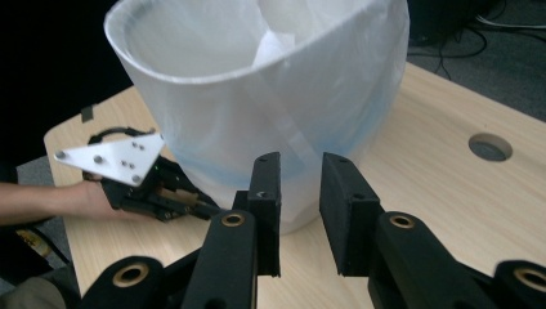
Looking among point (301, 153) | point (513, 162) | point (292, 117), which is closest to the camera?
point (292, 117)

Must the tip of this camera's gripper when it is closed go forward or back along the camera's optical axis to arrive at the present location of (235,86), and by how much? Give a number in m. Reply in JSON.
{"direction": "forward", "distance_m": 0.035}

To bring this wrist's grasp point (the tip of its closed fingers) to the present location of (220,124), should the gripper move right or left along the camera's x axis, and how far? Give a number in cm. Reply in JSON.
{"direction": "left", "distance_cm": 4.0}

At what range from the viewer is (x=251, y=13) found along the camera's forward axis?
289mm

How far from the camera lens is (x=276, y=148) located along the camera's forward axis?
0.188 meters

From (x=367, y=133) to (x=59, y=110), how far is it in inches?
52.78

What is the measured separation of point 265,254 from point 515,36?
2.097 m

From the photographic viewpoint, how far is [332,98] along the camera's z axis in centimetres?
17.5

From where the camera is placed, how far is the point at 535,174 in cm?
33.4

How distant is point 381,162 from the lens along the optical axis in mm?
377

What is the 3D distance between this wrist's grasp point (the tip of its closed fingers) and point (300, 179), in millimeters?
107

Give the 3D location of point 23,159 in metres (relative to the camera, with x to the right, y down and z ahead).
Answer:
(-1.058, 0.014, 1.182)

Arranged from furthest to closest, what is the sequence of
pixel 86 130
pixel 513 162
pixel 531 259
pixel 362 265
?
pixel 86 130 > pixel 513 162 > pixel 531 259 > pixel 362 265

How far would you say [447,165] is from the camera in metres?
0.359

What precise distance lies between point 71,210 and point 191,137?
0.787 feet

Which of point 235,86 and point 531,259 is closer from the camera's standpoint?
point 235,86

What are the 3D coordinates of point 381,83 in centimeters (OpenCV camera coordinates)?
(7.7, -5.1, 19.6)

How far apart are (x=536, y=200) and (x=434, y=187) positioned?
104mm

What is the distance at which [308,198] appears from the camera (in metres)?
0.251

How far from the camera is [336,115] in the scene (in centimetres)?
18.4

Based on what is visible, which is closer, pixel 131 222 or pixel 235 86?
pixel 235 86

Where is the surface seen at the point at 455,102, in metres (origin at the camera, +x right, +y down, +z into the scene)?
(0.280, -0.081, 0.423)

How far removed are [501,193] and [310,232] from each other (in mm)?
228

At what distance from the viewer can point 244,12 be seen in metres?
0.285

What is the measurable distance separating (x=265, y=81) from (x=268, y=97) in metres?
0.010

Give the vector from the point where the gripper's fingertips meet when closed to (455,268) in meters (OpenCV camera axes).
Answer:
(0.026, 0.014, -0.059)
